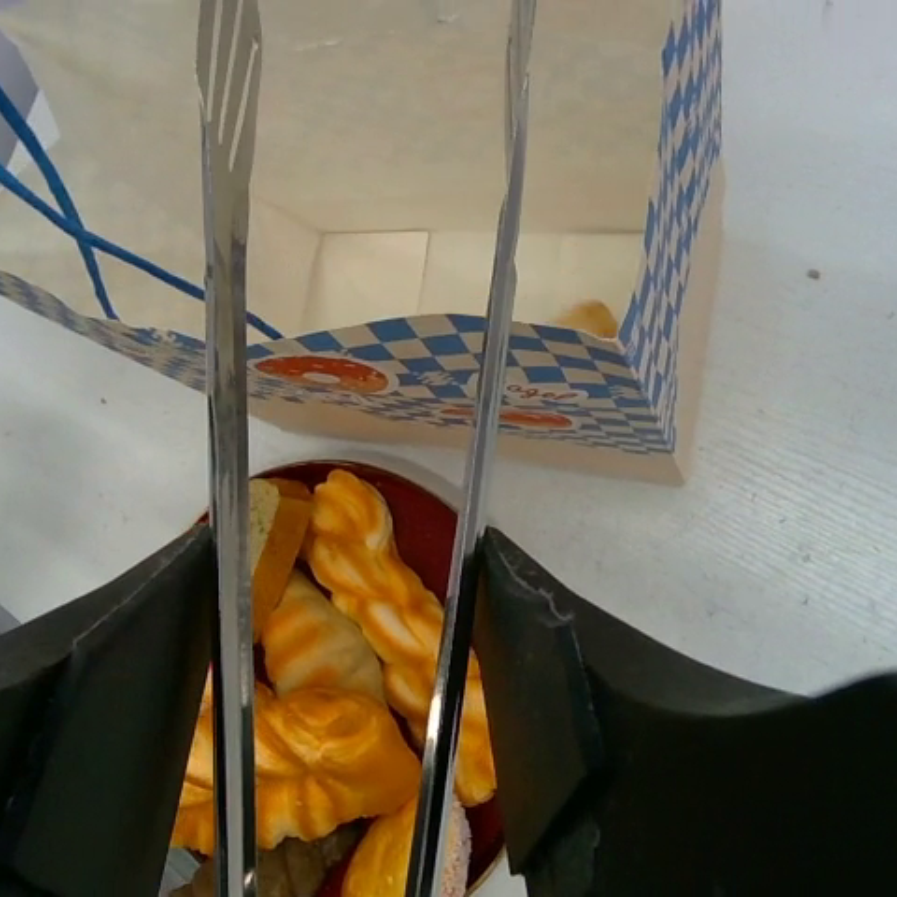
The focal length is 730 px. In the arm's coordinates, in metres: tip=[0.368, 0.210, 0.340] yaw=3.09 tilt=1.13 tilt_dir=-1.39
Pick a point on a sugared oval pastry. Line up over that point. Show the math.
Sugared oval pastry: at (359, 565)
Where the gripper would land: (600, 579)
Gap right in the image: about -0.146 m
Gap up in the image: about 0.009 m
Image right, in the arm's axes = (cos(yaw), sin(yaw)) = (cos(3.09), sin(3.09)) = (-0.999, 0.052)
Image up, in the arm's axes = (-sin(yaw), cos(yaw)) = (-0.052, -0.999)
Move = gap right * image right + gap up * image up = -0.146 * (-0.999, 0.052) + 0.009 * (-0.052, -0.999) = (0.145, -0.017) m
Goal = tip + move = (0.368, 0.210) + (0.145, -0.017) = (0.513, 0.193) m
Length of the move = sqrt(0.145^2 + (-0.017)^2) = 0.146 m
Lined up before the move (within 0.02 m)? 0.146 >= 0.02, so no
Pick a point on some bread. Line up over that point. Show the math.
Bread: at (313, 643)
Where the gripper would land: (600, 579)
Gap right in the image: about -0.166 m
Gap up in the image: about -0.041 m
Image right, in the arm's axes = (cos(yaw), sin(yaw)) = (cos(3.09), sin(3.09)) = (-0.999, 0.052)
Image up, in the arm's axes = (-sin(yaw), cos(yaw)) = (-0.052, -0.999)
Move = gap right * image right + gap up * image up = -0.166 * (-0.999, 0.052) + (-0.041) * (-0.052, -0.999) = (0.168, 0.032) m
Goal = tip + move = (0.368, 0.210) + (0.168, 0.032) = (0.536, 0.242) m
Length of the move = sqrt(0.168^2 + 0.032^2) = 0.171 m
Lined up before the move (within 0.02 m)? 0.171 >= 0.02, so no
